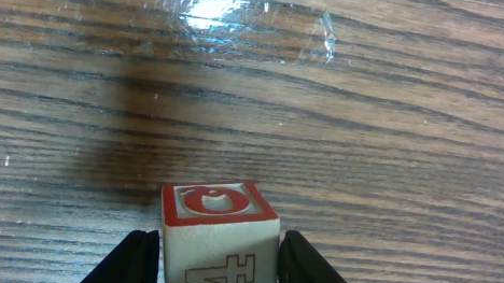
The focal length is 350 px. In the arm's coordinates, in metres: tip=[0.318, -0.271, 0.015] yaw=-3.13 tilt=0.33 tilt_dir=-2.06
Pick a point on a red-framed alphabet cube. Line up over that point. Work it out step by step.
Red-framed alphabet cube: pixel (219, 215)
Going straight down, the gripper lands at: (203, 251)
Offset right in the image ~ 0.002 m
Offset up in the image ~ 0.014 m
Image right, in the arm's axes = (cos(yaw), sin(yaw)) = (cos(-3.13), sin(-3.13)) = (-1.000, -0.012)
Image up, in the arm's axes = (-sin(yaw), cos(yaw)) = (0.012, -1.000)
Move = offset right * image right + offset up * image up = 0.002 * (-1.000, -0.012) + 0.014 * (0.012, -1.000) = (-0.002, -0.014) m
Goal = tip + move = (0.318, -0.271) + (-0.002, -0.014) = (0.316, -0.285) m
Distance to move = sqrt((-0.002)**2 + (-0.014)**2) = 0.014 m
Lined up already (within 0.02 m)? 0.014 < 0.02, so yes
